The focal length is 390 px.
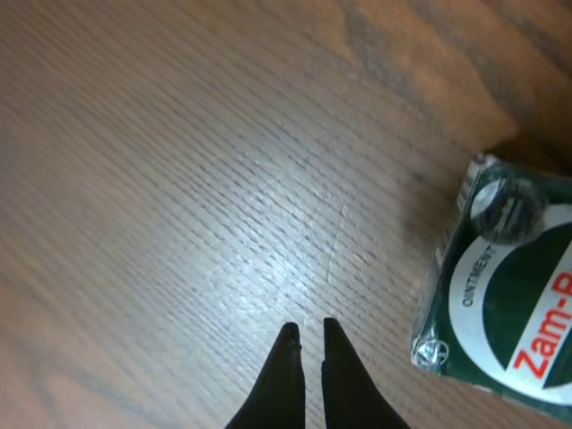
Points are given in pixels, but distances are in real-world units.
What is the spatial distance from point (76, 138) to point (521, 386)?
187 millimetres

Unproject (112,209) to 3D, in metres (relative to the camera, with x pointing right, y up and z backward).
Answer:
(-0.076, 0.002, -0.172)

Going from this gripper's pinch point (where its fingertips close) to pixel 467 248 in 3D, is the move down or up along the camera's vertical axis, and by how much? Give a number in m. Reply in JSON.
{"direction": "up", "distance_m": 0.025}

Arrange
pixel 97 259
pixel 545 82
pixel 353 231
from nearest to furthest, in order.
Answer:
pixel 545 82 → pixel 353 231 → pixel 97 259

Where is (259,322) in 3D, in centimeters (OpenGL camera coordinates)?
(-1.1, -4.4, -15.9)

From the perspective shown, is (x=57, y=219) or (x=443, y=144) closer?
(x=443, y=144)

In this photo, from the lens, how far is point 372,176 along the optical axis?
5.09 inches

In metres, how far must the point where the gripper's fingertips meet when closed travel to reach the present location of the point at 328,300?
0.052

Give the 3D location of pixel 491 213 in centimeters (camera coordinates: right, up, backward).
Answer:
(5.3, 0.0, -9.8)

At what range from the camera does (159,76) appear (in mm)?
149

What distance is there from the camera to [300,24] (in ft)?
0.415

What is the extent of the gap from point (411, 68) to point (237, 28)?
61 millimetres

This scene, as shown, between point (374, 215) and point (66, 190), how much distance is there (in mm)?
139

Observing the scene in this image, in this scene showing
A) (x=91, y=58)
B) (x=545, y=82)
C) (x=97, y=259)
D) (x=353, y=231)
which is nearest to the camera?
(x=545, y=82)

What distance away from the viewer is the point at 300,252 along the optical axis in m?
0.145

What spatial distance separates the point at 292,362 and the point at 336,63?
3.72 inches

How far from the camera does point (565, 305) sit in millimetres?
96

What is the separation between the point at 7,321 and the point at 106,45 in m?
0.161

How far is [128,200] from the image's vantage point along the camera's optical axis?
168 millimetres

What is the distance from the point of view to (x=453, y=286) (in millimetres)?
105

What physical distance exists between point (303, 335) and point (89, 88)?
139 mm

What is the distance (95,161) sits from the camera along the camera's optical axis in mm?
169

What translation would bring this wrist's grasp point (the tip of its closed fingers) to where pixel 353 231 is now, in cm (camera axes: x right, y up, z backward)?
(2.0, 2.8, -4.1)

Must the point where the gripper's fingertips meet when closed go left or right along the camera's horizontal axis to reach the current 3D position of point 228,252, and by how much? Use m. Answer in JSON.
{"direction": "left", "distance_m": 0.027}

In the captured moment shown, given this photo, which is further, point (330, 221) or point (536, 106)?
point (330, 221)

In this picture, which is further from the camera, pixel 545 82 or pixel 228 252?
pixel 228 252

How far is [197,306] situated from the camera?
168mm
